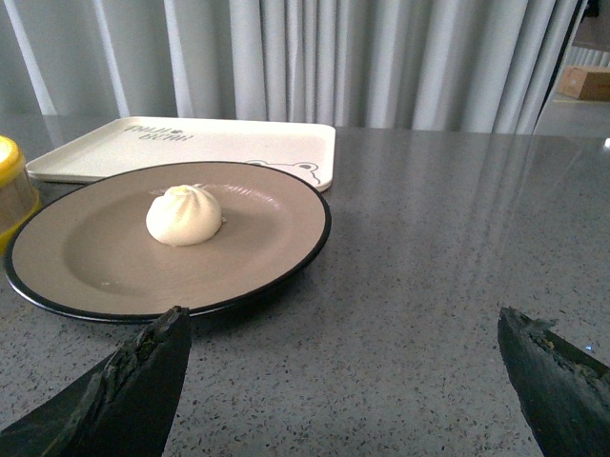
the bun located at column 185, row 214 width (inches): 2
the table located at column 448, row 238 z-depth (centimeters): 37
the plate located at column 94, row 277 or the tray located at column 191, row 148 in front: plate
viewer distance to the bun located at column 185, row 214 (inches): 11
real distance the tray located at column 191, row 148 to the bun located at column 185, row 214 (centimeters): 33
